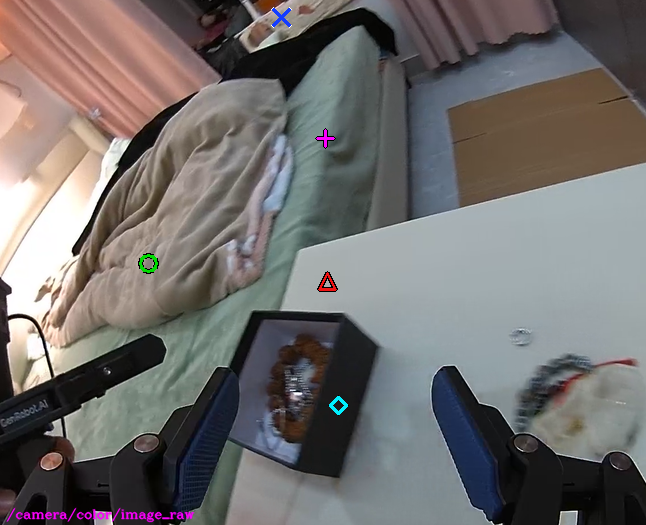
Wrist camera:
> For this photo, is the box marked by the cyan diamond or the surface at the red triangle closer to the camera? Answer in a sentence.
Between the box marked by the cyan diamond and the surface at the red triangle, the one closer to the camera is the box marked by the cyan diamond.
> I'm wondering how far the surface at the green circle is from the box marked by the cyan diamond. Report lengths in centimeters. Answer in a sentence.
The straight-line distance between the box marked by the cyan diamond and the surface at the green circle is 47.2cm.
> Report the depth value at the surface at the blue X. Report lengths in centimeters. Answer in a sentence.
The distance from the camera to the surface at the blue X is 144.8cm.
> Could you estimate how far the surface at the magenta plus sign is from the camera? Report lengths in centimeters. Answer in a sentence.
The camera is separated from the surface at the magenta plus sign by 64.6cm.
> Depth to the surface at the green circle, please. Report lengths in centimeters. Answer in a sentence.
In camera coordinates, the surface at the green circle has a depth of 57.0cm.
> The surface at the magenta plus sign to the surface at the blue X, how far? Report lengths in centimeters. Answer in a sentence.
The distance from the surface at the magenta plus sign to the surface at the blue X is 130.1cm.
